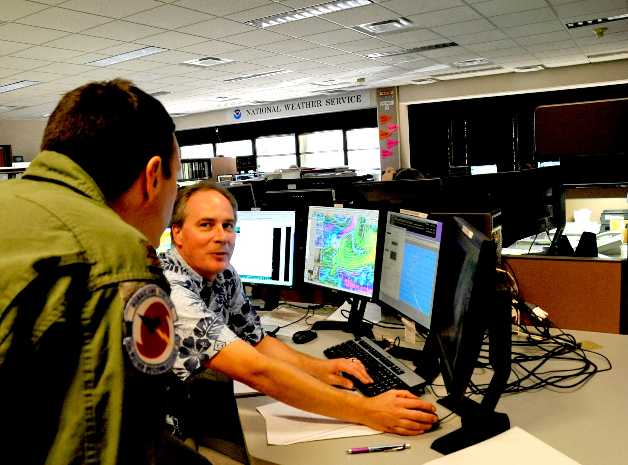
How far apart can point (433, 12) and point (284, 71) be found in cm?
297

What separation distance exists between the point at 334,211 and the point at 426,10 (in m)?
3.31

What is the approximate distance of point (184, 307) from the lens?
1318 millimetres

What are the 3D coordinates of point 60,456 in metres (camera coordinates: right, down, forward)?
(-0.28, 0.25, 0.52)

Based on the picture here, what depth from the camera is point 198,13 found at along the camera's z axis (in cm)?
403

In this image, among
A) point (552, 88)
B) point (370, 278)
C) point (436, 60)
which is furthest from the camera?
point (552, 88)

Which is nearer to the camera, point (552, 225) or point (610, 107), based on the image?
point (610, 107)

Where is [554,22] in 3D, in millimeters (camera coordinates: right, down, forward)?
(2600, -2278, 5113)

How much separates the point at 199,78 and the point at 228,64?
1.04 metres

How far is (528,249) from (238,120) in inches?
372

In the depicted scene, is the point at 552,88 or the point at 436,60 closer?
the point at 436,60

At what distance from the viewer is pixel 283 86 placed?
842 centimetres

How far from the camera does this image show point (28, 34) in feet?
13.9

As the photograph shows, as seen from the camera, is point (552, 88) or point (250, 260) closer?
point (250, 260)

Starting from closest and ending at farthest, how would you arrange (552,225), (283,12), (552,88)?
(552,225) → (283,12) → (552,88)

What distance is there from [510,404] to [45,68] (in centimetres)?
622

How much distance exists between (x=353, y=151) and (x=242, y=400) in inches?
385

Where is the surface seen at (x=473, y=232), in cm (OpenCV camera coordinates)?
(35, 0, 104)

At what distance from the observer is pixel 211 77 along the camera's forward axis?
23.1 feet

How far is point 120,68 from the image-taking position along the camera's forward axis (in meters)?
5.86

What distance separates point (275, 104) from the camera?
10867mm

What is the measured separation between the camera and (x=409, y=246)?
1.46 metres

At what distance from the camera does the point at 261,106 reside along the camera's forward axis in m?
11.1
